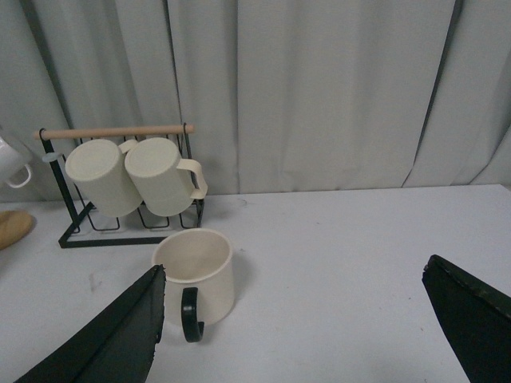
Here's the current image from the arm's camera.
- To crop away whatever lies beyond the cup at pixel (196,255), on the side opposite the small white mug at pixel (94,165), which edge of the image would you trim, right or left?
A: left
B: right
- B: right
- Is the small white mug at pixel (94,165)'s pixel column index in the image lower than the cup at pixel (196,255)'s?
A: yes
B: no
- A: yes
